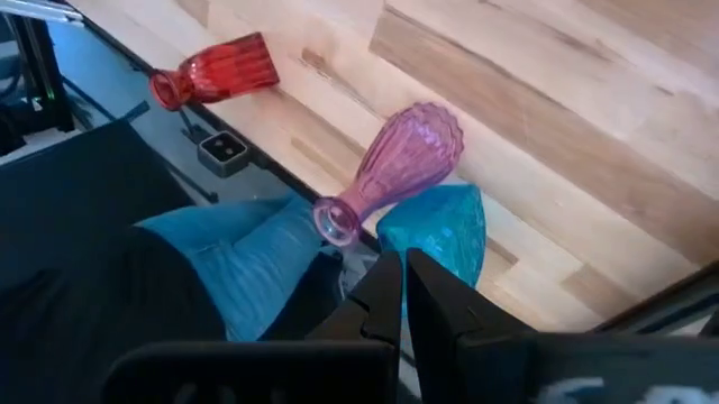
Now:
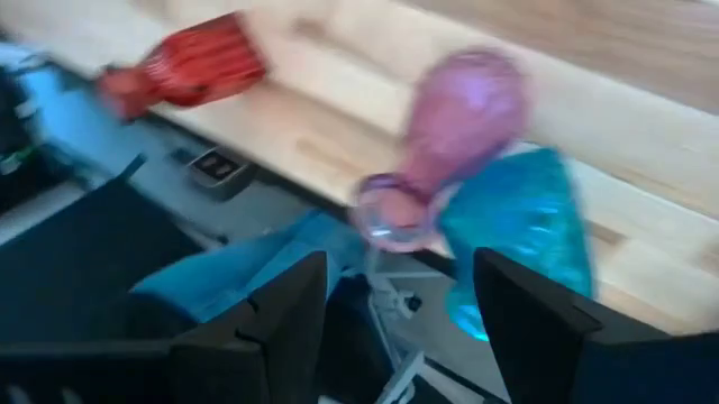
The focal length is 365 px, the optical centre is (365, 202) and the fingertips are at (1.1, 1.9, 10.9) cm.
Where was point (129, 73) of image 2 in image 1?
[171, 75]
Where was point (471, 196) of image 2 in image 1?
[405, 212]
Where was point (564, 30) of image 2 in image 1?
[489, 107]
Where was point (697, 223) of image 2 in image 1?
[564, 258]
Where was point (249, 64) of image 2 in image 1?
[263, 76]
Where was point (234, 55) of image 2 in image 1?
[252, 68]
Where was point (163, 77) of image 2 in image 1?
[197, 81]
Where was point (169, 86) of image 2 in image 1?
[200, 89]
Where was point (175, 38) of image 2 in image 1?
[210, 50]
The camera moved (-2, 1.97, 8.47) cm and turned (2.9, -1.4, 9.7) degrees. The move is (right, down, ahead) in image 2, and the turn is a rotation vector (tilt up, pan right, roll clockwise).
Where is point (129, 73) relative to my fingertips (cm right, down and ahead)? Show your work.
In image 1: (171, 75)
Lens distortion: small
With the camera's turn undone = (171, 75) rotated by (-2.9, 1.4, -9.7) degrees = (168, 129)
Shift in y = 129 - 73 = 56 px
Pixels from centre = 129 - 202 = -73 px
Depth = (focal length × move down - pixels from centre × move ahead) / shift = (365 × 1.97 - (-73) × 8.47) / 56 = (719.05 - (-618.31)) / 56 = 1337.36 / 56 = 23.9 cm
Right of the camera ≈ -15.7 cm
Down from the camera ≈ -8.5 cm
Offset = (right, down, depth) - fingertips = (-15.7, -8.5, 23.9) - (1.1, 1.9, 10.9) = (-16.8, -10.4, 13.0) cm
Between the fingers? no
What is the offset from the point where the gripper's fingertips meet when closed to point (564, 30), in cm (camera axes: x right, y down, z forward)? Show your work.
In image 1: (489, 107)
Lens distortion: small
With the camera's turn undone = (489, 107) rotated by (-2.9, 1.4, -9.7) degrees = (481, 106)
Shift in x = 481 - 564 = -83 px
Pixels from centre = 481 - 365 = 116 px
Depth = (focal length × move right - pixels from centre × move ahead) / shift = (365 × (-2) - 116 × 8.47) / (-83) = (-730 - 982.52) / (-83) = -1712.52 / (-83) = 20.6 cm
Right of the camera = (x - centre x) × depth / focal length = (564 - 365) × 20.6 / 365 = 11.2 cm
Down from the camera = (y - centre y) × depth / focal length = (30 - 202) × 20.6 / 365 = -9.7 cm
Offset = (right, down, depth) - fingertips = (11.2, -9.7, 20.6) - (1.1, 1.9, 10.9) = (10.1, -11.6, 9.7) cm
Between the fingers? no
